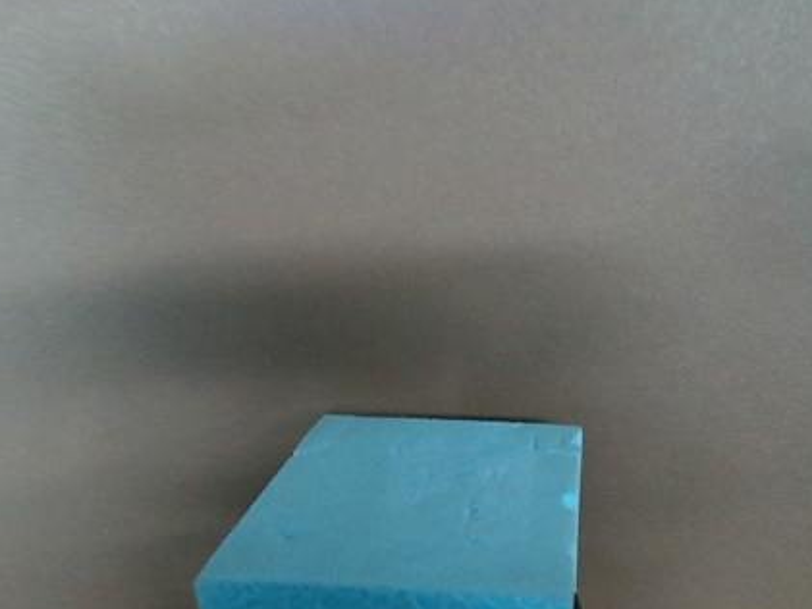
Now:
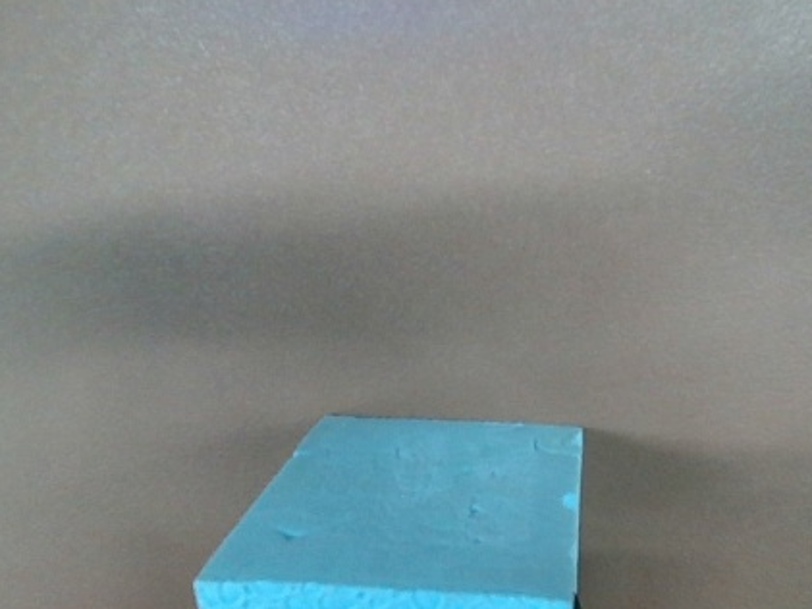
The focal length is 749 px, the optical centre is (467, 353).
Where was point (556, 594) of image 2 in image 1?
moved
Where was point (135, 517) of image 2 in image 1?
[140, 550]
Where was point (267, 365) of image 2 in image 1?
[265, 402]
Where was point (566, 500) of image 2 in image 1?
moved
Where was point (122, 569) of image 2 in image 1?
[126, 601]
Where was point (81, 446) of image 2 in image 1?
[90, 482]
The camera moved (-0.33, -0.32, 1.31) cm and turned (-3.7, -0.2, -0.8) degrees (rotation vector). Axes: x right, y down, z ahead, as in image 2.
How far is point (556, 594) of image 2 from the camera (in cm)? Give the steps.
Same point in image 1: it moved, so can't triangulate
Depth ≈ 10.9 cm
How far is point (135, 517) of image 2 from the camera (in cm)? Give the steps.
Same point in image 1: (140, 550)
Lens distortion: small
Corrected for the turn = (140, 550) rotated by (3.7, 0.2, 0.8) degrees = (145, 494)
Parallax in y = 494 − 517 = -23 px
Pixels from centre = 494 − 353 = 141 px
Depth = (focal length × move down − pixels from centre × move ahead) / parallax = (749 × (-0.32) − 141 × 1.31) / (-23) = (-239.68 − 184.71) / (-23) = -424.39 / (-23) = 18.5 cm
